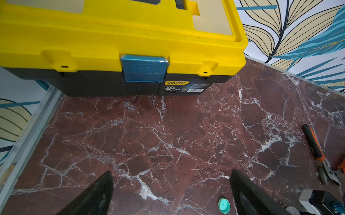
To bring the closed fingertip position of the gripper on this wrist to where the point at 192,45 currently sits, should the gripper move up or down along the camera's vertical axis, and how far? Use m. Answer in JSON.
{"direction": "up", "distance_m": 0.133}

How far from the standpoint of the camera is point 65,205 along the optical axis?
217mm

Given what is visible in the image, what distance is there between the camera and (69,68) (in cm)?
15.9

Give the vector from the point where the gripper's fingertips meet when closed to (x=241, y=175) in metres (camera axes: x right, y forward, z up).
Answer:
(0.048, -0.011, 0.006)

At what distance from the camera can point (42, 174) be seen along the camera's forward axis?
8.74 inches

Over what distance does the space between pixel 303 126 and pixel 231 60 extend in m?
0.43

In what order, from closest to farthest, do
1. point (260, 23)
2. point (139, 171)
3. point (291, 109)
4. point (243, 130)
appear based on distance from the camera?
point (139, 171) < point (243, 130) < point (260, 23) < point (291, 109)

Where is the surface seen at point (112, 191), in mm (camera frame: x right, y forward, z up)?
(-47, 93, -61)

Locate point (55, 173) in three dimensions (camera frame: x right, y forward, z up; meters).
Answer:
(-0.220, 0.227, -0.117)

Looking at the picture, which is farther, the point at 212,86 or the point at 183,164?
the point at 212,86

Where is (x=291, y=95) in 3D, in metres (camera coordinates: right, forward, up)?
(0.457, 0.464, 0.041)

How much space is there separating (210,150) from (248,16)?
0.41 m

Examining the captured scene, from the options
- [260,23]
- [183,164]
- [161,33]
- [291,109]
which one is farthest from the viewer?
[291,109]

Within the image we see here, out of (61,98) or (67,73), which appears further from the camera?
(61,98)

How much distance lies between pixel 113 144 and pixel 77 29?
0.681 feet

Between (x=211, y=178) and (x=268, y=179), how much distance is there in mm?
173

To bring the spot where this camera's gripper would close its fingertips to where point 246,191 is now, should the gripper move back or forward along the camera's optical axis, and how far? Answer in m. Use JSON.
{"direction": "back", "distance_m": 0.020}

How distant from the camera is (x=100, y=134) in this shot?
26.5 centimetres

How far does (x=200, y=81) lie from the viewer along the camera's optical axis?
10.63 inches

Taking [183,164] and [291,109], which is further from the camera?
[291,109]

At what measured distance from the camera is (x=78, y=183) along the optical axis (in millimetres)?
231

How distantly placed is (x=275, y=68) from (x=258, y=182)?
422mm

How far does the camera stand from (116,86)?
0.24 meters

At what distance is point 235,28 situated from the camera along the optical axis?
205 mm

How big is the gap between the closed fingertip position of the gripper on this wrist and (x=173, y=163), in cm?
20.3

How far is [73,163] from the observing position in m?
0.24

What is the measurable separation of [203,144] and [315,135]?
0.44 meters
